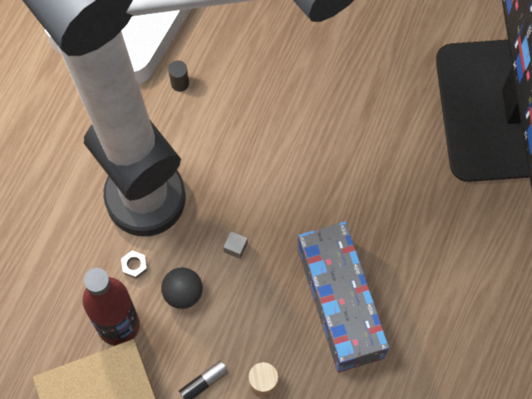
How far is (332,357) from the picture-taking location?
169.1 cm

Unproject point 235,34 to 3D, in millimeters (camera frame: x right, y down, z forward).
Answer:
(-46, -250, 1860)

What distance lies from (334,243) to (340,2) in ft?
1.604

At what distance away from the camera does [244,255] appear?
5.720ft

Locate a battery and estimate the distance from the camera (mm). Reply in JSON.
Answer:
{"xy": [204, 381], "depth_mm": 1663}

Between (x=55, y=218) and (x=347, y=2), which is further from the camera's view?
(x=55, y=218)

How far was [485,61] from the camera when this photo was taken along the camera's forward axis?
1832 mm

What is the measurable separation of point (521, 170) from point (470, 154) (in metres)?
0.076

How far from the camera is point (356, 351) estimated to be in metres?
1.627

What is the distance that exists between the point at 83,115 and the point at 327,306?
1.549 ft

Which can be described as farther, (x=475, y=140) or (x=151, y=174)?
(x=475, y=140)

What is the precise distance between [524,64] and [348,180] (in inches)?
12.25

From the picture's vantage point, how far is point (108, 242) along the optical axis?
1751 mm

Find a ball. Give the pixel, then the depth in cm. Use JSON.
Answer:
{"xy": [181, 288], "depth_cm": 166.9}

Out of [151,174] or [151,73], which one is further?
[151,73]

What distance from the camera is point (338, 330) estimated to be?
1.636 meters

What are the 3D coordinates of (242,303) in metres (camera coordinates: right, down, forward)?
(-0.033, 0.146, 1.720)

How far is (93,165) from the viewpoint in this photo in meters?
1.789

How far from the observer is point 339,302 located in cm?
164.9
